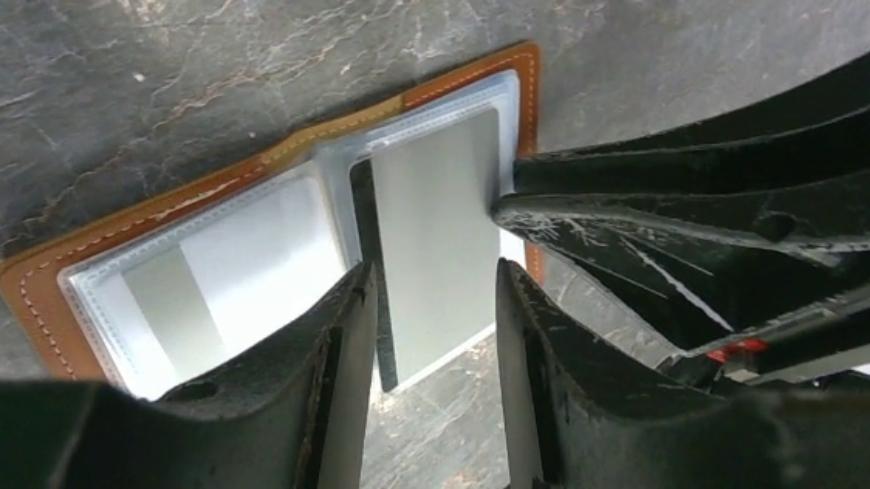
The side of the image the brown leather-like bifold card holder @ (31, 290) must move toward to reach the pale grey plastic card @ (434, 189) is the right.
Looking at the image, the pale grey plastic card @ (434, 189) is positioned relative to the brown leather-like bifold card holder @ (31, 290) in this vertical direction: up.
toward the pale grey plastic card @ (434, 189), the camera-relative depth direction for the brown leather-like bifold card holder @ (31, 290): farther
